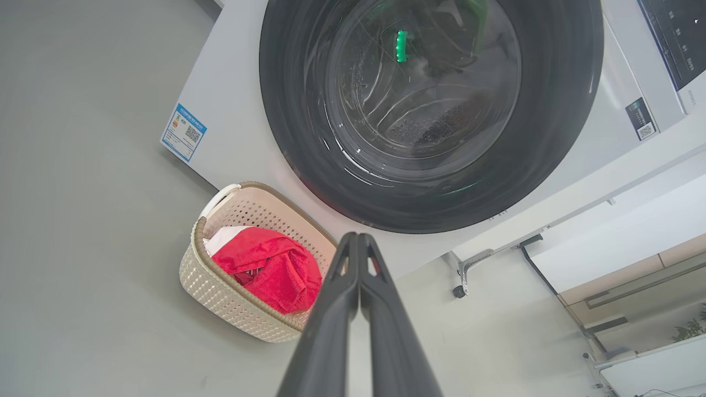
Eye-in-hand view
Query: What distance is point (168, 104) from the camera at, in centimeters? Number only.
Result: 59.3
Query: Relative to the camera, is point (119, 337) farther off than point (230, 82)? Answer yes or no.
Result: No
Query: What is the distance between the camera and point (459, 59), in centimeters? Number only.
Result: 42.2
